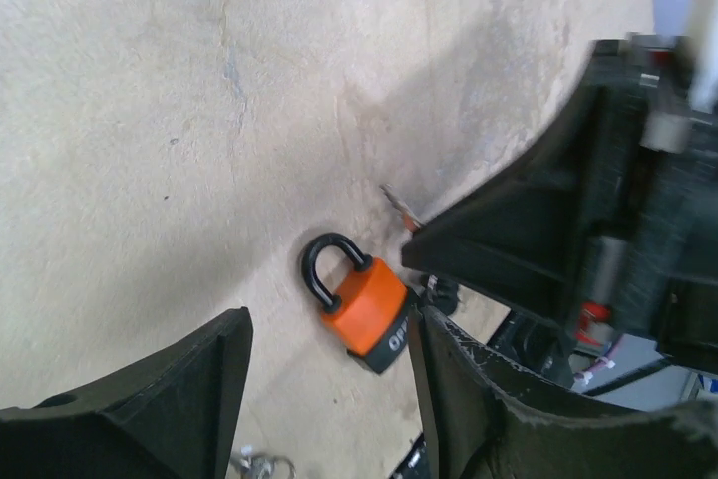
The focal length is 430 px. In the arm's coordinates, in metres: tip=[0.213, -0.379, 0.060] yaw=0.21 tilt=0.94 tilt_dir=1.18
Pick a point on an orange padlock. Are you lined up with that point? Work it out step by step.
Orange padlock: at (371, 301)
Where the gripper would land, going straight down: (262, 289)
Offset right in the image ≈ 0.048 m
Offset up in the image ≈ -0.009 m
Image right, in the arm's axes = (cos(yaw), sin(yaw)) = (cos(0.21), sin(0.21)) = (0.978, 0.208)
Image up, in the arm's axes = (-sin(yaw), cos(yaw)) = (-0.208, 0.978)
Move = offset right × image right + offset up × image up = 0.048 × (0.978, 0.208) + (-0.009) × (-0.208, 0.978) = (0.049, 0.001) m
Goal = tip + move = (0.213, -0.379) + (0.049, 0.001) = (0.262, -0.378) m
Length of the move = √(0.049² + 0.001²) = 0.049 m
Lined up (within 0.02 m)? 0.049 ≥ 0.02, so no
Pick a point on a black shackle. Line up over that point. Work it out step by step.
Black shackle: at (326, 239)
Where the gripper would land, going straight down: (262, 289)
Offset right in the image ≈ 0.031 m
Offset up in the image ≈ 0.021 m
Image right, in the arm's axes = (cos(yaw), sin(yaw)) = (cos(0.21), sin(0.21)) = (0.978, 0.208)
Image up, in the arm's axes = (-sin(yaw), cos(yaw)) = (-0.208, 0.978)
Move = offset right × image right + offset up × image up = 0.031 × (0.978, 0.208) + 0.021 × (-0.208, 0.978) = (0.026, 0.027) m
Goal = tip + move = (0.213, -0.379) + (0.026, 0.027) = (0.239, -0.352) m
Length of the move = √(0.026² + 0.027²) = 0.037 m
Already lined up (within 0.02 m)? 0.037 ≥ 0.02, so no
